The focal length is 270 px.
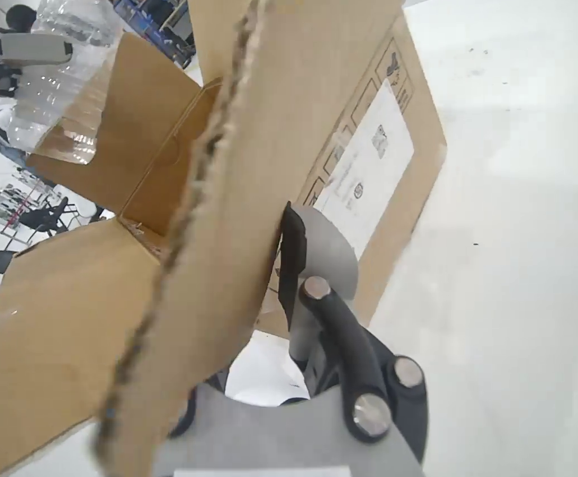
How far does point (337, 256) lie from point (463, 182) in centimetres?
22.0

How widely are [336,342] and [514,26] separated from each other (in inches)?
16.74

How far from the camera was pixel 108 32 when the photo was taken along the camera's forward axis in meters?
0.212

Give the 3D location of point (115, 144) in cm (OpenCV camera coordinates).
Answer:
(-24.3, -12.8, 35.1)

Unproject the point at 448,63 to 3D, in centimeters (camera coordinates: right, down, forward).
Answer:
(19.7, -21.6, 32.4)

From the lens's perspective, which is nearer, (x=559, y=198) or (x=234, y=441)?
(x=234, y=441)

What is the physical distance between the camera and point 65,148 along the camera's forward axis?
239 mm

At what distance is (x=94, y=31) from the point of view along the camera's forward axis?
20.1cm

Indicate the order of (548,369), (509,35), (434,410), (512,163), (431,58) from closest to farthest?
(548,369) → (434,410) → (512,163) → (509,35) → (431,58)

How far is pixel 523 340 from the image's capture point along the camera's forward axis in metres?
0.179

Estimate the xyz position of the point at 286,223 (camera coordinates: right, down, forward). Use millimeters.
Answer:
(-2, -5, 107)

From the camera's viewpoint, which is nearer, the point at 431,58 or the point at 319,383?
the point at 319,383

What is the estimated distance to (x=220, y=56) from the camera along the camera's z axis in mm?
328

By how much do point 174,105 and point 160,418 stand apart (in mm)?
427

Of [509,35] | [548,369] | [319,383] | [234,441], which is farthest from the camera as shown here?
[509,35]

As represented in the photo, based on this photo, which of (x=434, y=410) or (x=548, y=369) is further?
(x=434, y=410)

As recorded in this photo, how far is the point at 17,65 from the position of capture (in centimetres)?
18.0

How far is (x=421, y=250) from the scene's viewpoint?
0.246 meters

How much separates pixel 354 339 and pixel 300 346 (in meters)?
0.027

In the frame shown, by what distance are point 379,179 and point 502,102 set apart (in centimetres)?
18.1

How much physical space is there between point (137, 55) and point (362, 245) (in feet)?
1.291

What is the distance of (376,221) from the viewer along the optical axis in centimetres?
21.6

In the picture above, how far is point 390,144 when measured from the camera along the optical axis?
0.201 m
